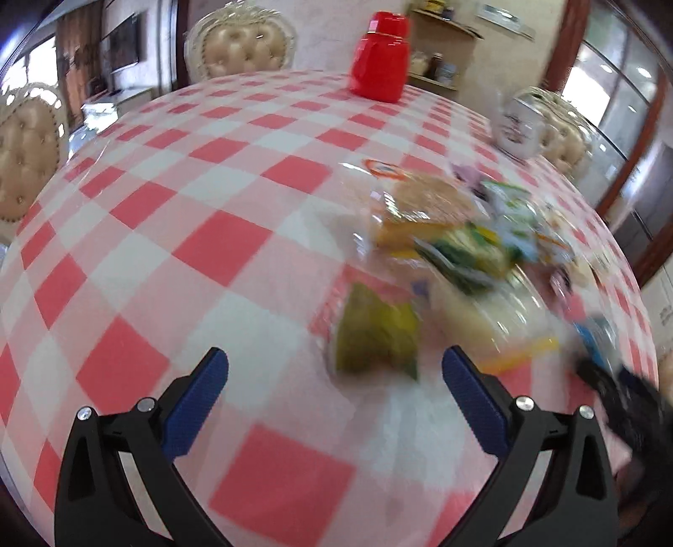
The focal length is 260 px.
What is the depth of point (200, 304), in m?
0.141
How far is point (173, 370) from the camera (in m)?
0.114
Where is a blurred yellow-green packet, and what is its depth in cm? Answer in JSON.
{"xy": [374, 337], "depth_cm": 11.4}
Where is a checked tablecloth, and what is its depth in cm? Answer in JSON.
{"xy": [210, 253], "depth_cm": 16.5}
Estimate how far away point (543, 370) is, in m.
0.147
